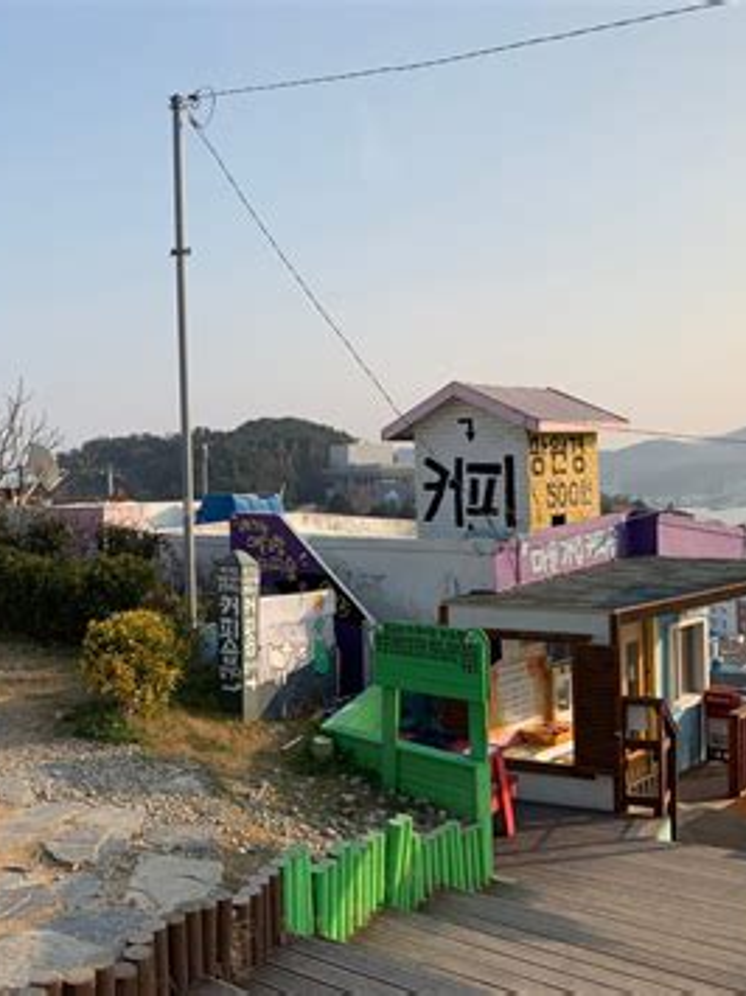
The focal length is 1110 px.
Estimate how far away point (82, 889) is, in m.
7.025
